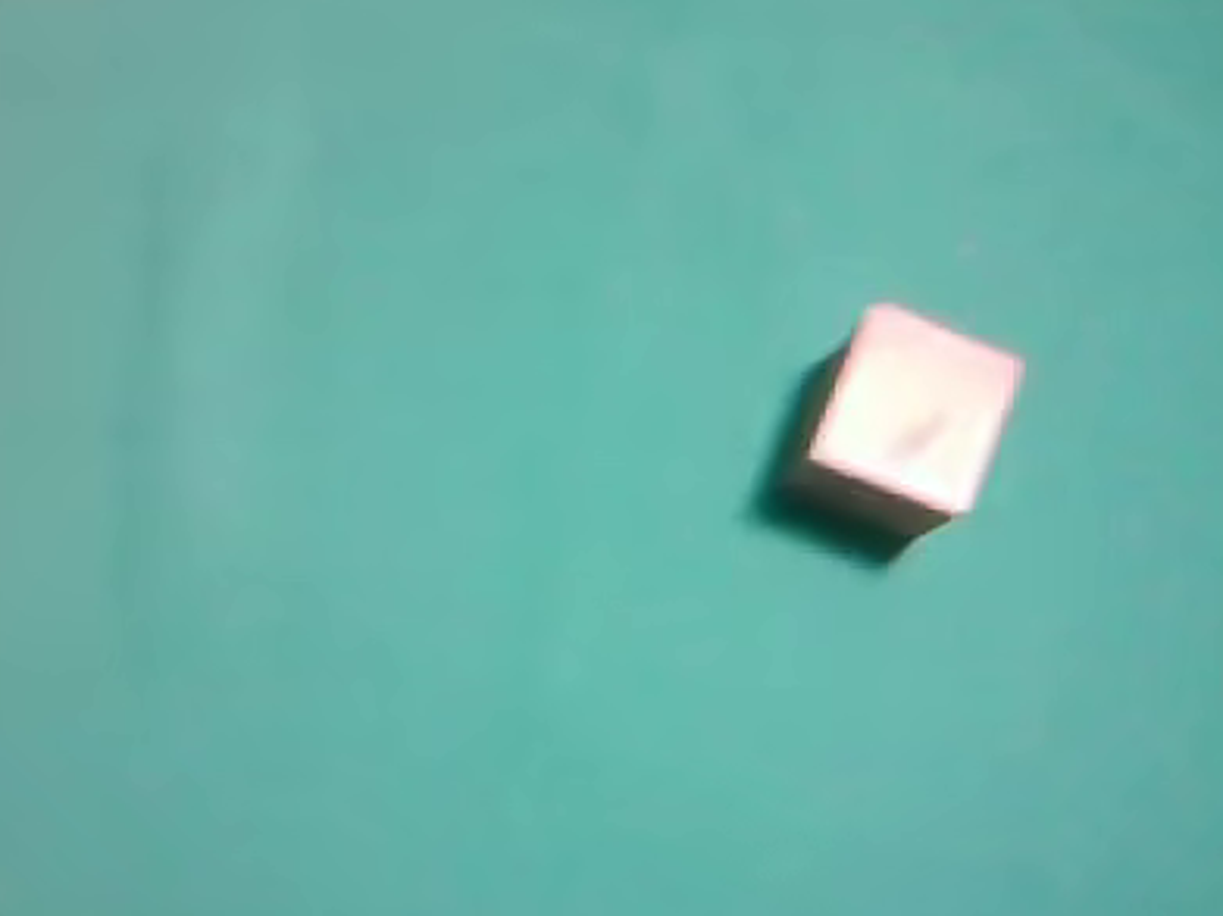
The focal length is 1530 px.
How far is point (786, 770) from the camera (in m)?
0.29
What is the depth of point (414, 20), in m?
0.30
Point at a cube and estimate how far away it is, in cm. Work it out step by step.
Pixel: (899, 448)
Endpoints: (868, 519), (949, 329)
Span in pixels = √((949 - 868)² + (519 - 329)²) = 207 px
True span ≈ 3.9 cm
Depth = focal length × true span / span in pixels = 1530 × 3.9 / 207 = 28.8 cm
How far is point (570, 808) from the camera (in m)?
0.29
